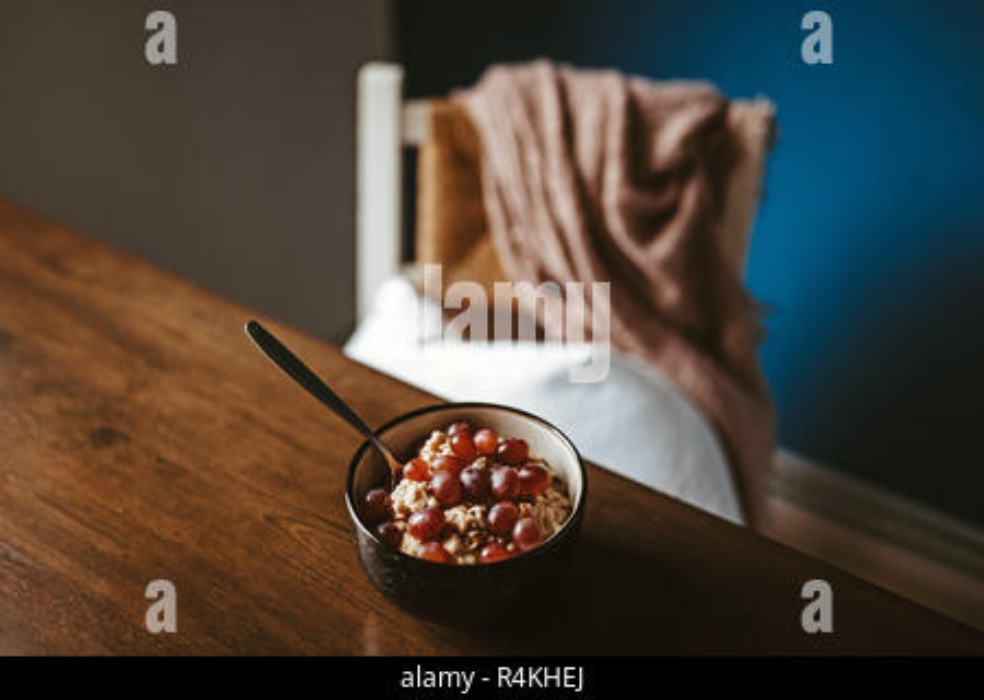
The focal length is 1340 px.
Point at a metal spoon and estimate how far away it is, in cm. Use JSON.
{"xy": [318, 390], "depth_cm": 89.0}
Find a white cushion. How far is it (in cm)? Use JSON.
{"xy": [543, 388], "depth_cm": 141.9}
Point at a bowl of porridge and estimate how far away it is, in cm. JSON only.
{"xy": [466, 508], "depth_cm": 83.6}
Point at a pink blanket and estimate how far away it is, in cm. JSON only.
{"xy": [639, 224], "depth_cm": 159.9}
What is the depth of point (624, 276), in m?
1.622
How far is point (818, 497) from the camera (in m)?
2.134
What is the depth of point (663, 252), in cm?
156.2
